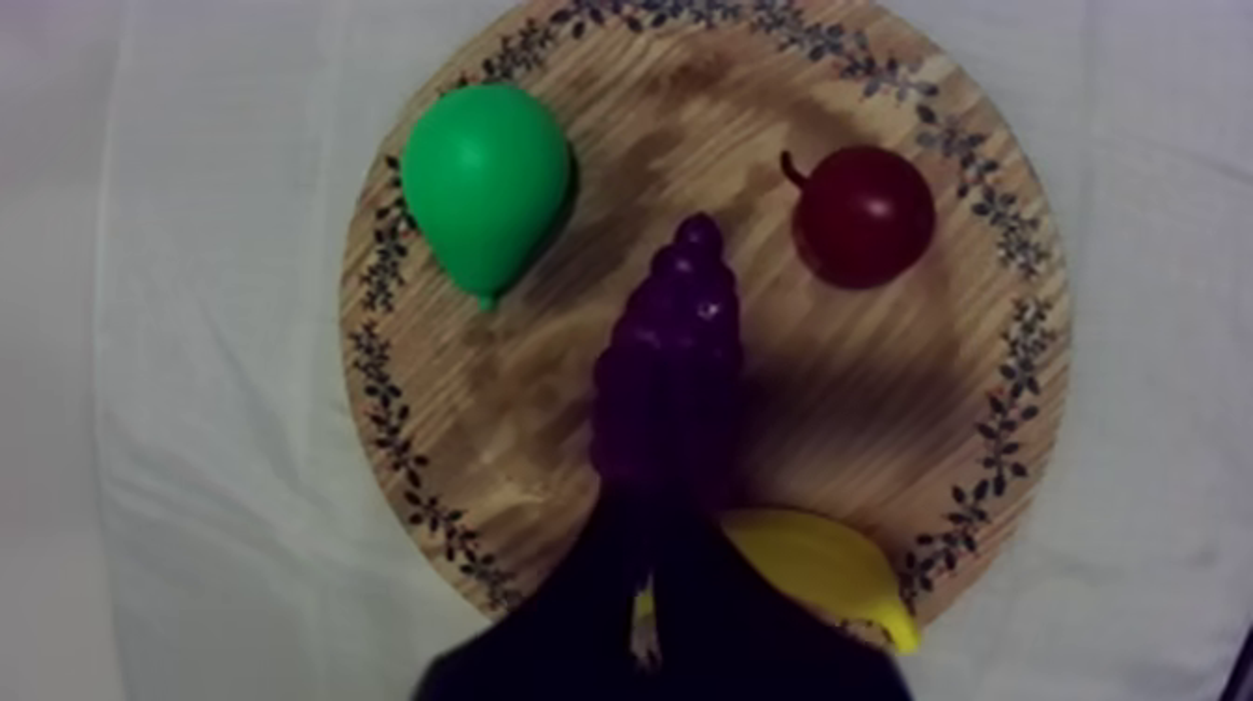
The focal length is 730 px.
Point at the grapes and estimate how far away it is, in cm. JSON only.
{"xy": [672, 355], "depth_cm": 24.9}
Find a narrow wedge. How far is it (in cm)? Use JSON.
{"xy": [821, 569], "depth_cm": 26.5}
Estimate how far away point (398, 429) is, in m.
0.336
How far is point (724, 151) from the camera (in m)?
0.289
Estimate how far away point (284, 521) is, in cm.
37.6
